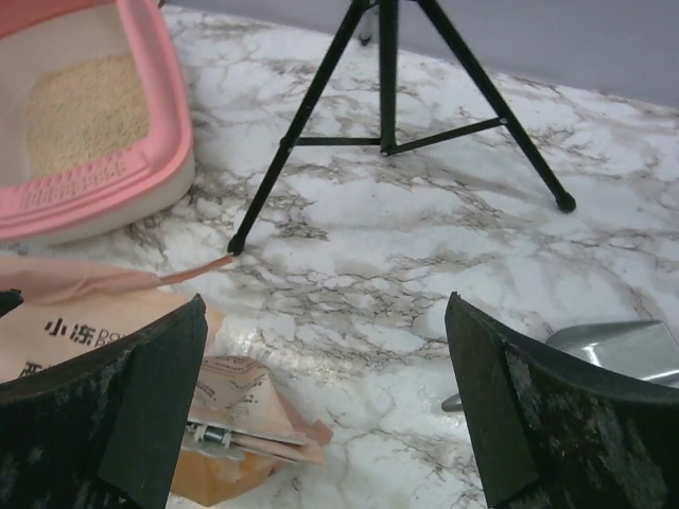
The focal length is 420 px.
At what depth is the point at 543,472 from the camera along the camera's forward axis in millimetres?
79

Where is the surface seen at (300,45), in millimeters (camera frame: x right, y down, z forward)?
(-65, -331, 647)

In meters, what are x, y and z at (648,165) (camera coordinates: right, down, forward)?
(0.377, -0.112, 0.506)

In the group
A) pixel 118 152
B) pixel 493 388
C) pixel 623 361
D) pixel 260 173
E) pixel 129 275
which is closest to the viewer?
pixel 493 388

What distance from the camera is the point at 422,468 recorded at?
39.5 cm

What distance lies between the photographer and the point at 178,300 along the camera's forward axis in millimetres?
321

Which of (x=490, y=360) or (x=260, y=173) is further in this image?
(x=260, y=173)

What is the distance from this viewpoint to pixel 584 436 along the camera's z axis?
2.59 inches

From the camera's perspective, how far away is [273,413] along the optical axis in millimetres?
339

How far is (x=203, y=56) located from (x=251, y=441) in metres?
0.599

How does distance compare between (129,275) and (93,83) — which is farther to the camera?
(93,83)

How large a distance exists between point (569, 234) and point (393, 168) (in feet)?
0.736

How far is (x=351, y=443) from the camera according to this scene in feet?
1.345

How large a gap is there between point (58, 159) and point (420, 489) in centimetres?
60.3

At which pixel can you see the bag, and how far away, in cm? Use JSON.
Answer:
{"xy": [236, 387], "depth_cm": 35.4}

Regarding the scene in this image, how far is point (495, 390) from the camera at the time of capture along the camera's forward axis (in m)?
0.104

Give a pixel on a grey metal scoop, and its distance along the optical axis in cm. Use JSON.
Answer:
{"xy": [615, 351], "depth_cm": 41.8}

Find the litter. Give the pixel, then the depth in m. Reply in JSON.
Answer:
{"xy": [86, 106], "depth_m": 0.605}

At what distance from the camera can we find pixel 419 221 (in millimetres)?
503

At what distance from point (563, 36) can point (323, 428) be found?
1.809 feet
